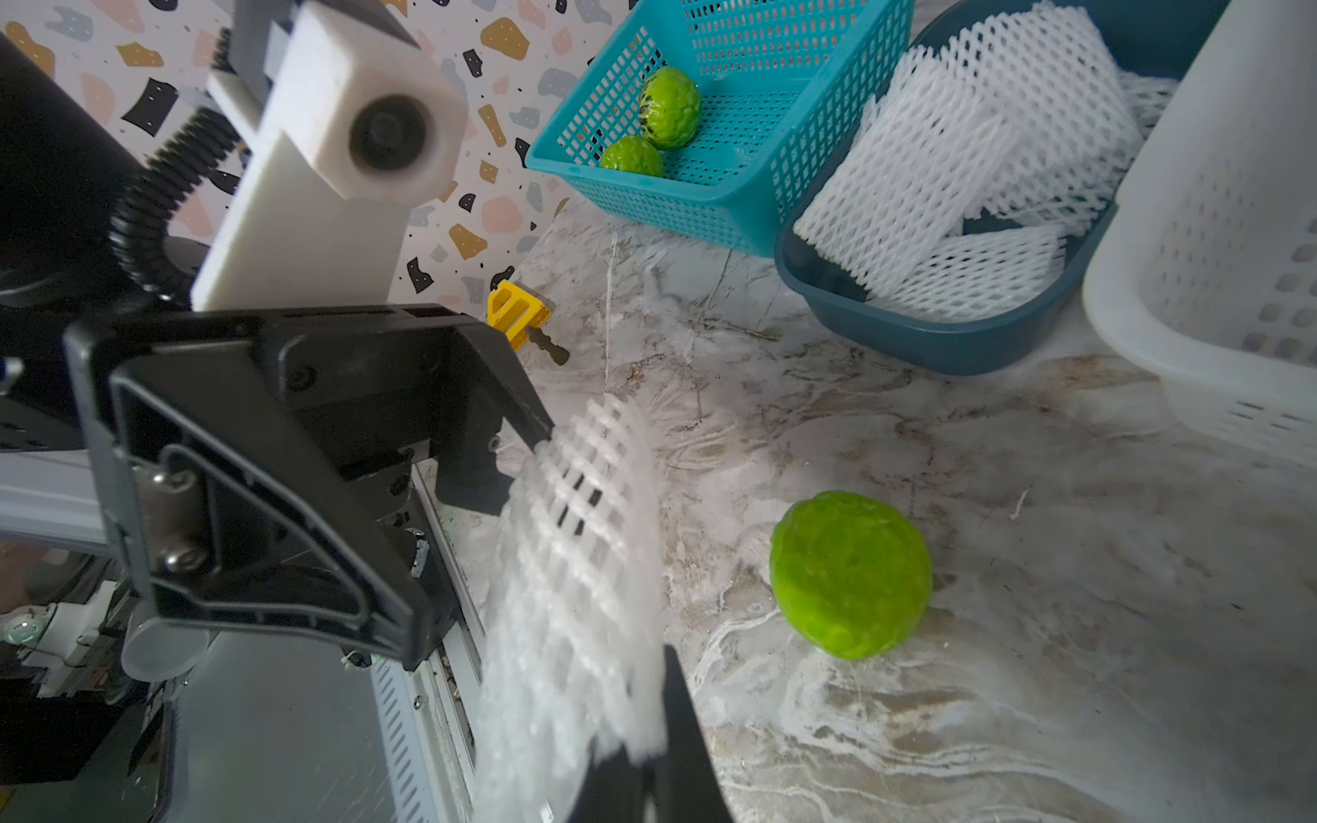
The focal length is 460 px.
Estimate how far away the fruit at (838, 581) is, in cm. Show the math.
Actual size ≈ 7.0 cm
Endpoints: (795, 627), (902, 516)
Size in pixels = √((902 − 795)² + (627 − 516)²) = 154 px
Depth = focal length × actual size ÷ size in pixels = 460 × 7.0 ÷ 154 = 20.9 cm
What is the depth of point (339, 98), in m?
0.099
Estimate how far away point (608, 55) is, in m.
0.536
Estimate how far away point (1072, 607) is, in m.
0.208
